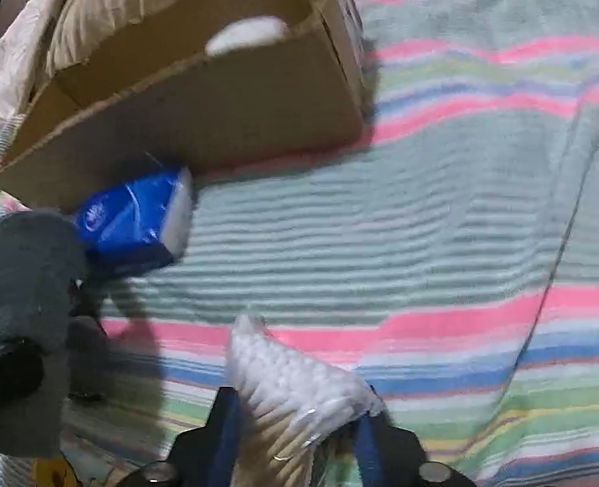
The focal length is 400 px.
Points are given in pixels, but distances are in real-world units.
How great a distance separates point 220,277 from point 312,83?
0.298 feet

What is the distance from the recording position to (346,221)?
160mm

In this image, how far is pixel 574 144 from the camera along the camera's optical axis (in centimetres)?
12.8

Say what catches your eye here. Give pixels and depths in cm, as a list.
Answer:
- blue tissue pack (136, 222): 17.8 cm

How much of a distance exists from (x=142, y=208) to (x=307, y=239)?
0.083 m

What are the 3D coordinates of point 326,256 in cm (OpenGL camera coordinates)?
(1.1, -0.5, -15.7)

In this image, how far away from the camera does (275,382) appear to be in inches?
4.53

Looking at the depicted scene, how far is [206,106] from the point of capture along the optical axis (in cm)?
16.5

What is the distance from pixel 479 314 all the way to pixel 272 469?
80 millimetres

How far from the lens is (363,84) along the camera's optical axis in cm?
19.0

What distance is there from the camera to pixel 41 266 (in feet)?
0.408

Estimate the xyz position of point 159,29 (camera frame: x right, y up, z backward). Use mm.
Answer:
(-99, 158, -246)

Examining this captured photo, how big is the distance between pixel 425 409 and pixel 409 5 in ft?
0.853

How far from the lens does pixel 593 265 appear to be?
4.61 inches

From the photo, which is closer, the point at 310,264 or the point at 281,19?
the point at 310,264

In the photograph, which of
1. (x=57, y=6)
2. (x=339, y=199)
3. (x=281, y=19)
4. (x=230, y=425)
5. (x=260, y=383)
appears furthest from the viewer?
(x=57, y=6)

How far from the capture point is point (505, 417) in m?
0.103

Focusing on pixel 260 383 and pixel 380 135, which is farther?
pixel 380 135
